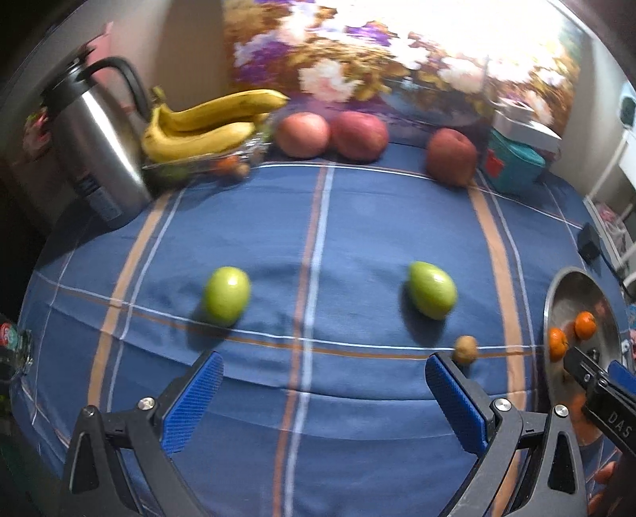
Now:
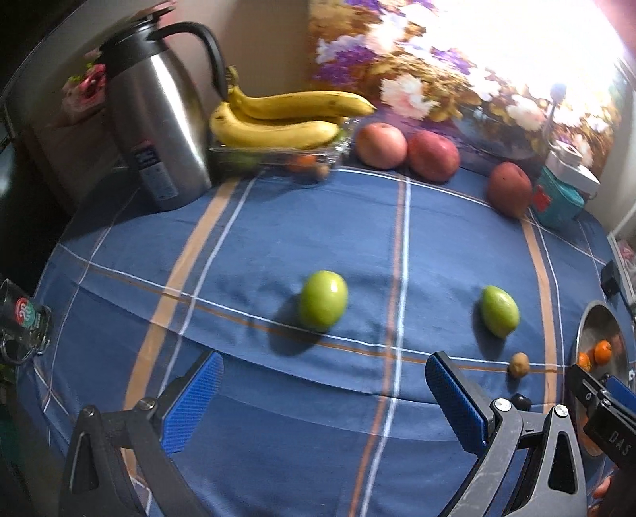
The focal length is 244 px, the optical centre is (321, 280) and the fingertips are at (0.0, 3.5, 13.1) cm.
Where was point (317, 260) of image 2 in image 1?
[230, 258]
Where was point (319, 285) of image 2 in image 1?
[216, 281]
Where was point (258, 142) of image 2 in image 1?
[181, 153]
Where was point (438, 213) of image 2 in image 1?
[364, 193]
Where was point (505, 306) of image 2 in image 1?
[433, 283]
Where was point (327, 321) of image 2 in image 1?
[226, 315]
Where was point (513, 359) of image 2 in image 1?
[456, 344]
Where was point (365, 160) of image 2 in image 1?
[287, 152]
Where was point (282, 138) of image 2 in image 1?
[201, 146]
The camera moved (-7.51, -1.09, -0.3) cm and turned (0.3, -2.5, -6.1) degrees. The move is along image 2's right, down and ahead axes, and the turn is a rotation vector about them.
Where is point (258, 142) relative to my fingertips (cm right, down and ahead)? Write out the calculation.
Match in image 1: (181, 153)
Lens distortion: too large to triangulate
Depth by eye ~ 25.3 cm
Right of the camera ~ -7.6 cm
Down from the camera ~ -16.6 cm
Offset = (right, down, depth) - fingertips = (-7.6, -16.6, 25.3) - (0.0, 3.5, 13.1) = (-7.6, -20.1, 12.2) cm
Between the fingers? no
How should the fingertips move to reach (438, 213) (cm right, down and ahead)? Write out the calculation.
Match in image 1: (364, 193)
Lens distortion: too large to triangulate
Depth by eye ~ 27.2 cm
Right of the camera ~ 14.5 cm
Down from the camera ~ -8.3 cm
Offset = (right, down, depth) - fingertips = (14.5, -8.3, 27.2) - (0.0, 3.5, 13.1) = (14.5, -11.8, 14.1) cm
Between the fingers? no
